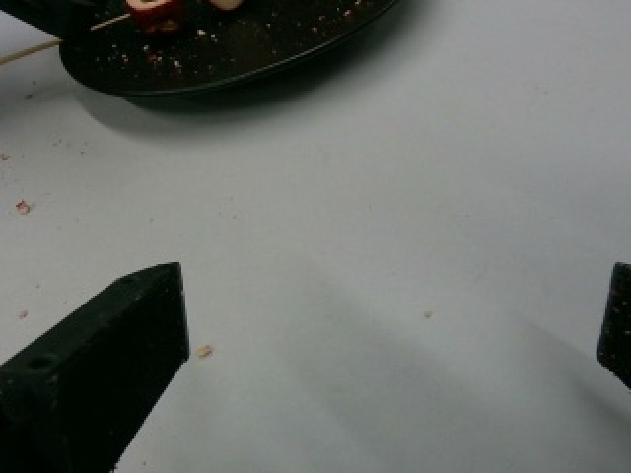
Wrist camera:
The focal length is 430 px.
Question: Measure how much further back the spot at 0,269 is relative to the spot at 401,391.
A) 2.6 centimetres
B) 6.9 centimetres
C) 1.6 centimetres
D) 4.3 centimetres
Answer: B)

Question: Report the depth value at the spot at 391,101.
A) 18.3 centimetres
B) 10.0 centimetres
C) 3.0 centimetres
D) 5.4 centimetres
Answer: A)

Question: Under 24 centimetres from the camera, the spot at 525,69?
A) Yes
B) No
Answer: A)

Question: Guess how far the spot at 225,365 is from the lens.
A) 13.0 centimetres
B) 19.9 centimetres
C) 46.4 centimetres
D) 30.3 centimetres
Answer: A)

